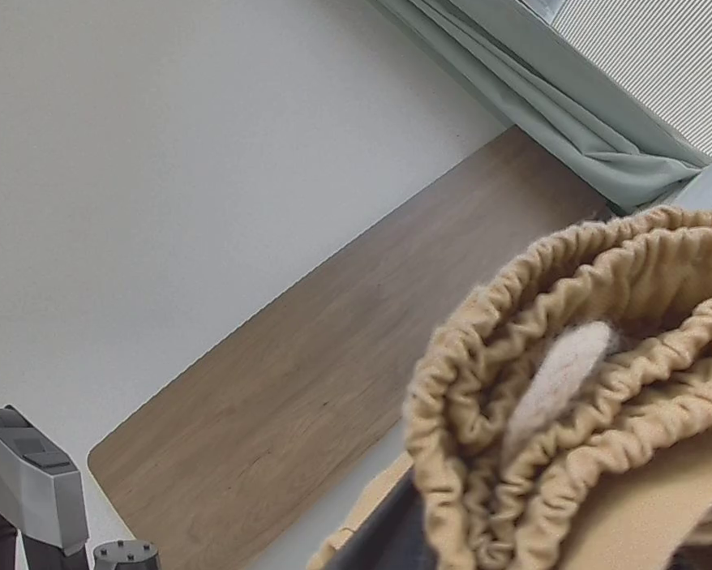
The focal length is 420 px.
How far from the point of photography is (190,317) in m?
1.019

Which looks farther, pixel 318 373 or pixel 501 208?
pixel 501 208

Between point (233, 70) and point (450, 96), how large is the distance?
2.281 feet

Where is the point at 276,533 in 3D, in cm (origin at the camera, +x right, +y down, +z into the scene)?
(-18.7, 50.5, 85.2)

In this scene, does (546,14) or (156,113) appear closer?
(546,14)

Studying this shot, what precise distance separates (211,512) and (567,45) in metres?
1.369

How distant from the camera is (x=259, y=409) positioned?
3.067ft

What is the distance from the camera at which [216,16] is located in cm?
132.5

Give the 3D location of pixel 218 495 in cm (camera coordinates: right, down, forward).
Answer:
(-30.4, 43.4, 87.7)

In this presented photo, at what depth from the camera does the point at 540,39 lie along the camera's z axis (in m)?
0.913

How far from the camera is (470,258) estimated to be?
1.046m

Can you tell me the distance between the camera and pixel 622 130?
0.886 metres

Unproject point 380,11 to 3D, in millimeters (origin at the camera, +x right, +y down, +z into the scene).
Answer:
(33, -982, 1361)

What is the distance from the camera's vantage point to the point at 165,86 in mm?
1228

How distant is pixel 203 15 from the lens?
4.349 ft

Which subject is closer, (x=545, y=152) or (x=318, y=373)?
(x=318, y=373)

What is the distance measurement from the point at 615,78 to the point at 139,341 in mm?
1360

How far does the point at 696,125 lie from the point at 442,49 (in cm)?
79.4

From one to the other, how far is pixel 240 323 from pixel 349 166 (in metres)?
0.499

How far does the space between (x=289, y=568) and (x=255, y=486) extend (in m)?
0.182

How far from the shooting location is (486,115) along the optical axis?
48.11 inches
